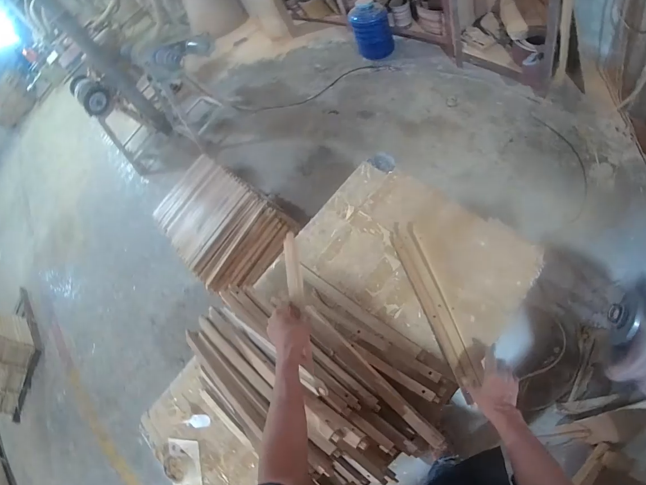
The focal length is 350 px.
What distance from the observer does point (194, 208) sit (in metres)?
1.585

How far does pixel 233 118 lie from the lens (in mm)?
2450

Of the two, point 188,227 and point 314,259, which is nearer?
point 314,259

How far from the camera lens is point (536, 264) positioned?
2.297 ft

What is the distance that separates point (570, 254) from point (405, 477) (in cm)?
124.9

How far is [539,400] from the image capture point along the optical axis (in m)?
1.153

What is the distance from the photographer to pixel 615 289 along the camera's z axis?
113.3cm

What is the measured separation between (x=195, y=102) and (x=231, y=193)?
1.694 metres

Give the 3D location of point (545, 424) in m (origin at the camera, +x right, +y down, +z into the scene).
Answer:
(0.941, 0.780, 1.100)

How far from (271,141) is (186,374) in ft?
5.604

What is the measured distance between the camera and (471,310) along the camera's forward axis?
0.719 meters

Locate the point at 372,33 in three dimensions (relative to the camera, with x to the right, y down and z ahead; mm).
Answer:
(329, -1462, 2085)

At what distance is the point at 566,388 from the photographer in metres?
1.085

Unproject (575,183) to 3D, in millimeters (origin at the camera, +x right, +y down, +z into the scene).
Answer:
(1318, -317, 1443)

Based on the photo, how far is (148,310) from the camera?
1985 millimetres

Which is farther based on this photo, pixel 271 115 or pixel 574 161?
pixel 271 115

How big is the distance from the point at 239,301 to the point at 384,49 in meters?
2.160

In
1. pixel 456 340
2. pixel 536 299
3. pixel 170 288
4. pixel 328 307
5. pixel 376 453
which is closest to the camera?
pixel 376 453

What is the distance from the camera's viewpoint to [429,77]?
2034mm

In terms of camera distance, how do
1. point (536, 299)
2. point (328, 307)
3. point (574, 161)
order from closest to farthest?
point (328, 307), point (536, 299), point (574, 161)

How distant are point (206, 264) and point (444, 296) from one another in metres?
1.095

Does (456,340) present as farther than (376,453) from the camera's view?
Yes

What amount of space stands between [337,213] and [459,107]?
146.6 cm
